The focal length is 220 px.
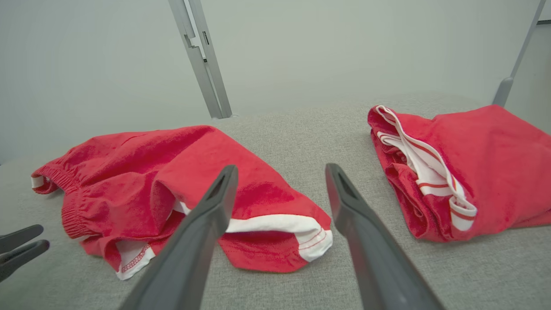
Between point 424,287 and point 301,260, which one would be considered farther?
point 301,260

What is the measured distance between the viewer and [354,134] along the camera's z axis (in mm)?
321

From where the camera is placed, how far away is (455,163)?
0.203m

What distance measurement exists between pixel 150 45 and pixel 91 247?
0.614m

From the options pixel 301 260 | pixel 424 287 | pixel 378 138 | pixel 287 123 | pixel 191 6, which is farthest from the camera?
pixel 191 6

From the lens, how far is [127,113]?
2.446ft

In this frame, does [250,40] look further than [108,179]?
Yes

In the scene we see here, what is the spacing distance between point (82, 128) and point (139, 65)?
1.173 ft

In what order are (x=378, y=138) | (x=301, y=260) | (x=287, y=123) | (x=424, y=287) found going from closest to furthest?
(x=424, y=287) < (x=301, y=260) < (x=378, y=138) < (x=287, y=123)

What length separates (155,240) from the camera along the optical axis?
0.686 ft

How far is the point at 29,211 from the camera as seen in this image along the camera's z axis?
284 mm

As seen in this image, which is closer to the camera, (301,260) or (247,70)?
(301,260)

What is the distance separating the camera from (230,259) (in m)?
0.184

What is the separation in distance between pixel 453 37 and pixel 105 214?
0.911 m

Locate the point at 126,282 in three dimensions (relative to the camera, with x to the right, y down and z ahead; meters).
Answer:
(-0.134, 0.114, 0.190)

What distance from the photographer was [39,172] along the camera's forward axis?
0.264 meters

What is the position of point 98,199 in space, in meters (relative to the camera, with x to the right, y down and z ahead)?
(-0.179, 0.045, 0.214)

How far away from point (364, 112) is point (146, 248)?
1.193ft

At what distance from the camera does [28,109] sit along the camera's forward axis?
72.1 centimetres

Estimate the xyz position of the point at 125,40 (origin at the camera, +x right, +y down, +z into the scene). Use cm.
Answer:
(-43.9, -33.3, 61.3)

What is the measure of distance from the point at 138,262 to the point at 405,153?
286 mm

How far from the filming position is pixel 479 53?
2.170ft

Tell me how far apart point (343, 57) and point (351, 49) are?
3.0 centimetres
